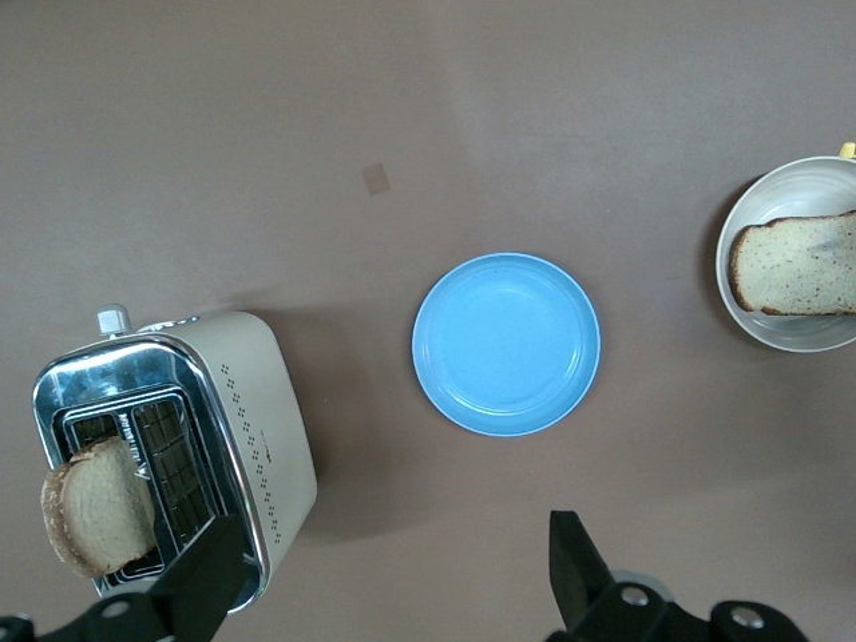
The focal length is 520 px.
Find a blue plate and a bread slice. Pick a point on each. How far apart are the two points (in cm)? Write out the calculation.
Blue plate: pixel (506, 333), depth ~ 56.1 cm
Bread slice: pixel (96, 504), depth ~ 39.8 cm
Offset across the image ~ 36.4 cm
Depth offset = 56.1 - 39.8 = 16.3 cm
Total distance = sqrt(offset across the image**2 + depth offset**2) = sqrt(36.4**2 + 16.3**2) = 39.9 cm
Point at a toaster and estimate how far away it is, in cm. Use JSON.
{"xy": [197, 393], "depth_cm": 40.5}
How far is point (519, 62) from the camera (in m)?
0.53
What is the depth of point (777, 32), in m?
0.52
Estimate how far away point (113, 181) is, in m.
0.56
